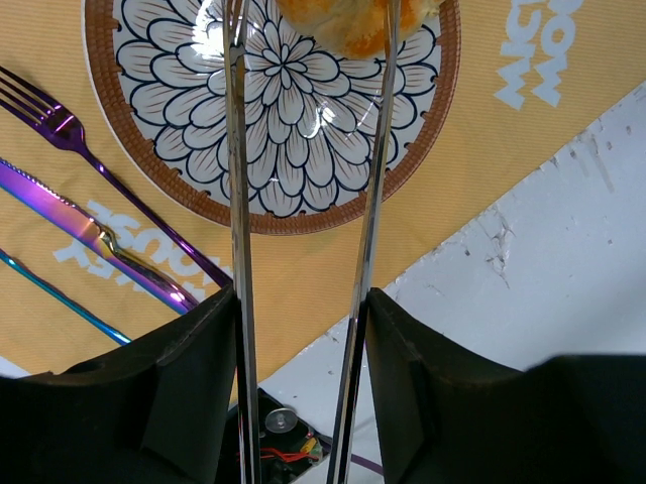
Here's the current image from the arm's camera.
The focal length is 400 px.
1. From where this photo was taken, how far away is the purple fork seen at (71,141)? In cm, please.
25 cm
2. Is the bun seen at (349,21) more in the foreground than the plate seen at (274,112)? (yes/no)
Yes
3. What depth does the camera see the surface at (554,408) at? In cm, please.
4 cm
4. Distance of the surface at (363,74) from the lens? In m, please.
0.25 m
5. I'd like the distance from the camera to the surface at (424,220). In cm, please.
31 cm
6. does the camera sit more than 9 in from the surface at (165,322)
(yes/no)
Yes
